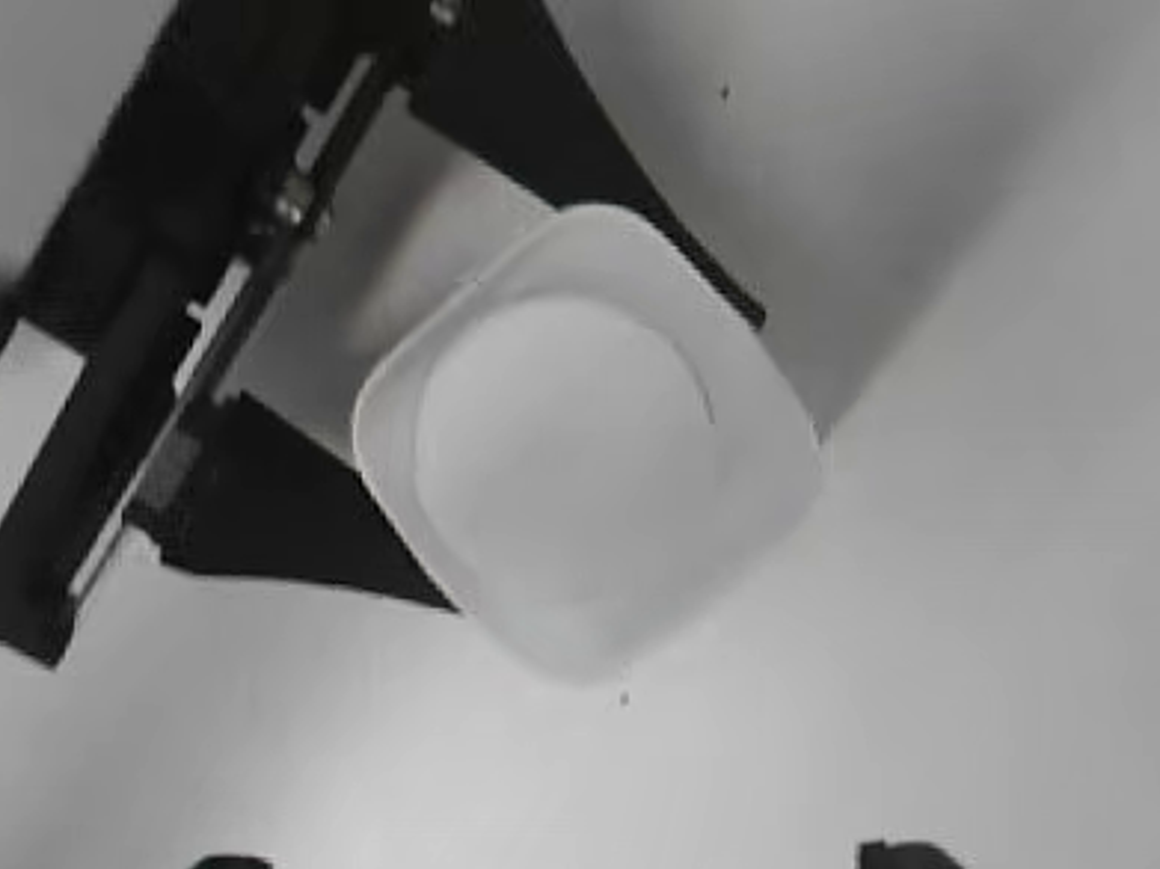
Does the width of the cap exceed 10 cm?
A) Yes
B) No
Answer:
B) No
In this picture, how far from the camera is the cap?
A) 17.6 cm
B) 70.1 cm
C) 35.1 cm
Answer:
A) 17.6 cm
